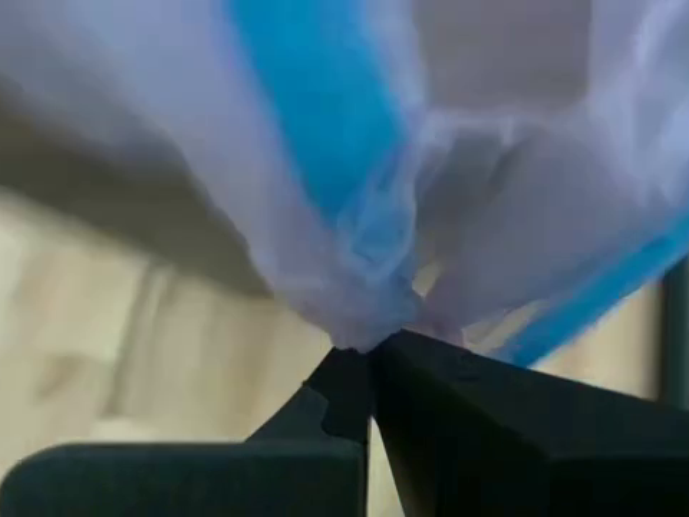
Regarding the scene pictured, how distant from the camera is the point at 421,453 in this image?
0.057 metres

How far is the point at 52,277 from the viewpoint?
0.269 metres

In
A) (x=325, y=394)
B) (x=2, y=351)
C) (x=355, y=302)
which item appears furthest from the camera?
(x=2, y=351)

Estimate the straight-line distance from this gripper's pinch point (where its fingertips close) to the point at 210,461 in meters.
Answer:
0.075

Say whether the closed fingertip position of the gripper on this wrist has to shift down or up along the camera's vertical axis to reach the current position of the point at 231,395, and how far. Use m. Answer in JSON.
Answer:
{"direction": "down", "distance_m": 0.064}

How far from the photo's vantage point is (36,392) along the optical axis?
25.5 centimetres

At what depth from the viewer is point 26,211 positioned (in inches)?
10.74

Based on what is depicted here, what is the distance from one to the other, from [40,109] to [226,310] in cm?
17.5

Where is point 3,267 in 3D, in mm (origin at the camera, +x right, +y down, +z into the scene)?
(-203, 6, 264)

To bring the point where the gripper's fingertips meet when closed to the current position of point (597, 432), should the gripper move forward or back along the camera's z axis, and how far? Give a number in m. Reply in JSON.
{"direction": "back", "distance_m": 0.063}

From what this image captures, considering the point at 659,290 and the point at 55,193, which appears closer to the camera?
the point at 55,193

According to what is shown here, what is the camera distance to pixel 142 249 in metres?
0.283

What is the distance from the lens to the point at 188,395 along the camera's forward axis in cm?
27.2

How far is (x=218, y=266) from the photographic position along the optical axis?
0.291 m

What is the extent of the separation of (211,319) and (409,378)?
0.748 ft

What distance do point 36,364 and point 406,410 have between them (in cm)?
27.1

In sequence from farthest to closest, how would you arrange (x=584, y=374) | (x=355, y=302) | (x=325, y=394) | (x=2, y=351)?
(x=584, y=374) → (x=2, y=351) → (x=355, y=302) → (x=325, y=394)

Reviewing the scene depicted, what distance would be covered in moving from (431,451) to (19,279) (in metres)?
0.292

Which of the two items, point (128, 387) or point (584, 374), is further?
point (584, 374)

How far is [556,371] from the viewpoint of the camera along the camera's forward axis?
12.88 inches

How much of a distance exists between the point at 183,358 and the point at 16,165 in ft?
0.520

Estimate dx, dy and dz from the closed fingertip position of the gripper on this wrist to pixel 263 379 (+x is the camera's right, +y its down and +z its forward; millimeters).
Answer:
(-55, 56, 174)

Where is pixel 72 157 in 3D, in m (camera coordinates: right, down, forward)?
(-0.173, -0.064, 0.285)

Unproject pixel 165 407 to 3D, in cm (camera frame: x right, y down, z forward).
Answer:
(-10.6, 8.8, 26.9)

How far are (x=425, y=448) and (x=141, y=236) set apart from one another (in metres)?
0.269

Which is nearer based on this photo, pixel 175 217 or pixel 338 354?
pixel 338 354

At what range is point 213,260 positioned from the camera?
0.955 ft
